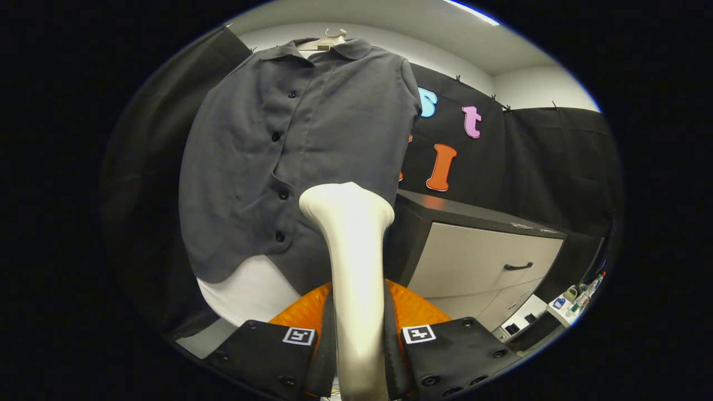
**Tell me the distance from the camera to the spot at (223,184).
[1] 42.0 centimeters [2] 23.8 centimeters [3] 74.1 centimeters [4] 13.5 centimeters**
2

**Tell me the distance from the camera to the spot at (356,196).
[1] 7.4 centimeters [2] 14.8 centimeters**
2

**Tell me the distance from the camera to the spot at (487,127).
[1] 101.1 centimeters [2] 54.1 centimeters**
1

**Tell me the distance from the camera to the spot at (470,103).
[1] 97.5 centimeters [2] 39.8 centimeters [3] 62.3 centimeters**
1

**Tell me the distance from the camera to the spot at (445,282).
[1] 44.3 centimeters [2] 25.3 centimeters**
2

**Tell me the distance from the camera to the spot at (256,176).
[1] 90.1 centimeters [2] 25.3 centimeters [3] 47.7 centimeters [4] 170.0 centimeters**
2

**Tell me the distance from the camera to the spot at (433,177).
[1] 393.9 centimeters [2] 771.5 centimeters [3] 201.1 centimeters [4] 102.7 centimeters**
4

